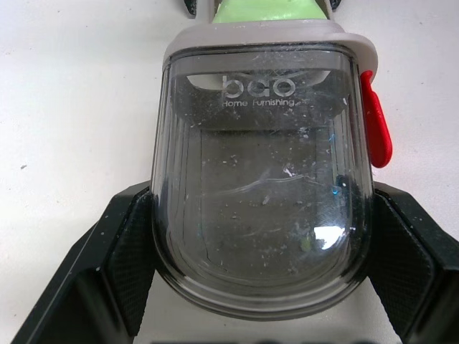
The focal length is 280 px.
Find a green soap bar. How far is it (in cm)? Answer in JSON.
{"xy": [233, 11], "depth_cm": 9.6}
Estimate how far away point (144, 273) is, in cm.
7.7
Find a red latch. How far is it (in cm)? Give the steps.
Location: (378, 136)
Opposite edges: (368, 70), (383, 166)
Apparent size = sqrt((383 - 368)^2 + (166 - 70)^2) = 97 px
Physical size ≈ 3.3 cm
Depth = focal length * physical size / apparent size = 280 * 3.3 / 97 = 9.5 cm
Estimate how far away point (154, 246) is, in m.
0.080
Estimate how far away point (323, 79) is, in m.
0.083
